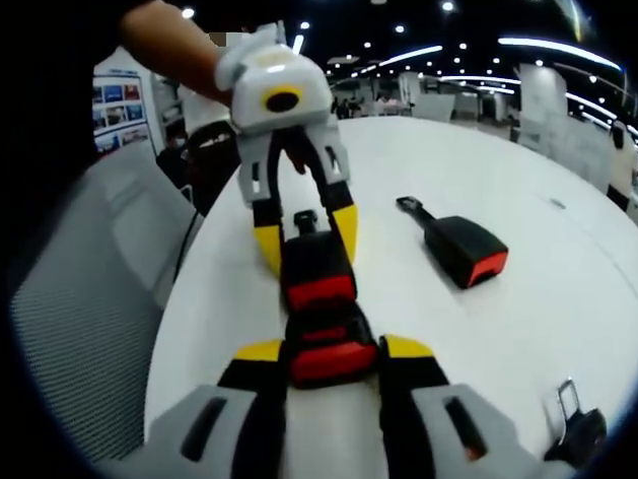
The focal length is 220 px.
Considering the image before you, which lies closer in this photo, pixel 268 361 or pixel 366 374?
pixel 268 361

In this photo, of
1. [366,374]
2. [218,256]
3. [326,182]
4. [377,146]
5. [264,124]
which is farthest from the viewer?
[377,146]

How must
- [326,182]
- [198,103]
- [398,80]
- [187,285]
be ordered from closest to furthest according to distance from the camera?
[326,182] → [187,285] → [198,103] → [398,80]

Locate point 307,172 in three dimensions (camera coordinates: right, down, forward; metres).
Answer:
(-0.023, -0.136, 0.418)

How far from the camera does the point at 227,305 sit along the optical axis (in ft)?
0.54

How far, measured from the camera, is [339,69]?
4752 millimetres

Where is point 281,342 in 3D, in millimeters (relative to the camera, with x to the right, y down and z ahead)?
(-20, 54, 102)

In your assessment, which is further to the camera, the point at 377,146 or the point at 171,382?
the point at 377,146

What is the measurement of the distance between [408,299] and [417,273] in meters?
0.03

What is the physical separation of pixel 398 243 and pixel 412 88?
6396mm

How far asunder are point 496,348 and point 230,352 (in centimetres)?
18.3

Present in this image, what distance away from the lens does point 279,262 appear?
174 millimetres

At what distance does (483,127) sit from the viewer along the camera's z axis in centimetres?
358.1

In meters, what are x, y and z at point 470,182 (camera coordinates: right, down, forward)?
(0.254, -0.100, 0.288)

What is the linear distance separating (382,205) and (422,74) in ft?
21.06

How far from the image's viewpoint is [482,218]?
0.665 ft

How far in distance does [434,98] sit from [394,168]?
1.39m

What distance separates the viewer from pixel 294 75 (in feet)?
0.35

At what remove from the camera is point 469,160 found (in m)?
0.39

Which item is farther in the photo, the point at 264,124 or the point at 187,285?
the point at 187,285

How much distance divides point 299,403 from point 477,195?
33.1 cm

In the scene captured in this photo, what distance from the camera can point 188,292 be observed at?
0.612 ft

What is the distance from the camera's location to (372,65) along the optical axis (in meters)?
4.41
